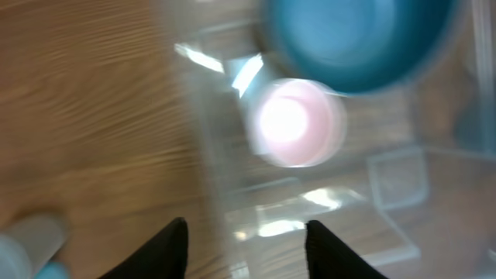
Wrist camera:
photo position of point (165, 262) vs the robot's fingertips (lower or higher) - lower
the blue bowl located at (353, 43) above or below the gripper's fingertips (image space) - above
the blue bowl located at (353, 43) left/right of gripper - right
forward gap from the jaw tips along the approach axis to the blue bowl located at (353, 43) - 241 millimetres
